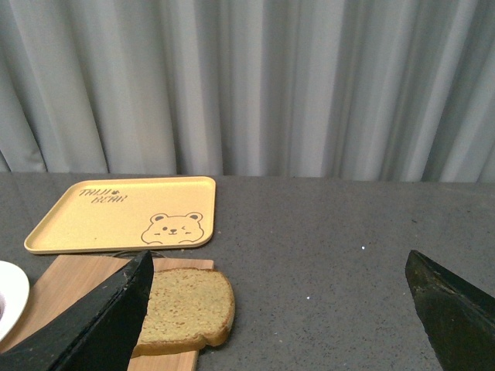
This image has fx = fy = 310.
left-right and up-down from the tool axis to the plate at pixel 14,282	31.7 cm left; 23.9 cm down
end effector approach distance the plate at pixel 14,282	21.0 cm
